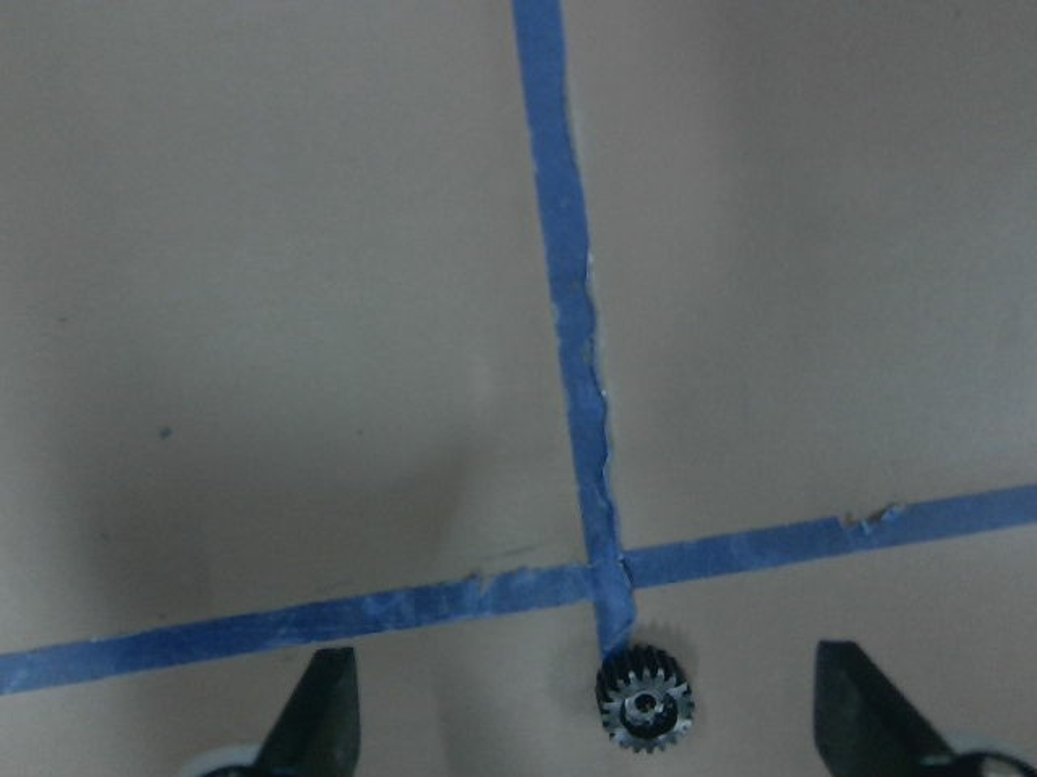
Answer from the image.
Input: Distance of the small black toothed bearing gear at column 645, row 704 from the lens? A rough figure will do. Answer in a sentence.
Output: Looking through the camera, the small black toothed bearing gear at column 645, row 704 is about 18 centimetres away.
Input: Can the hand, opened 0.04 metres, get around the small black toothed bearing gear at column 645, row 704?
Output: yes
